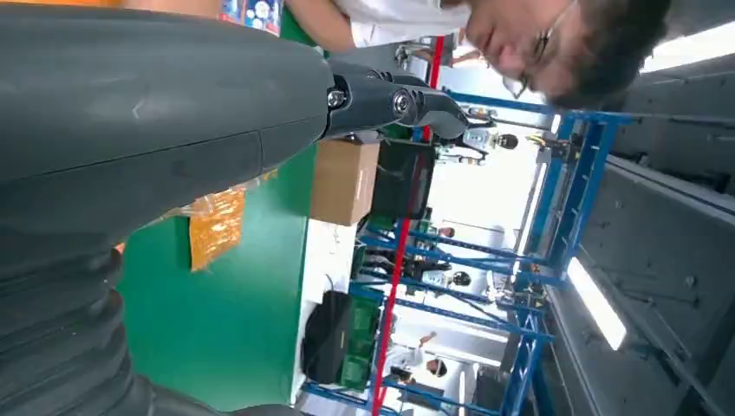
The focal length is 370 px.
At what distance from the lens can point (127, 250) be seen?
39.9 cm
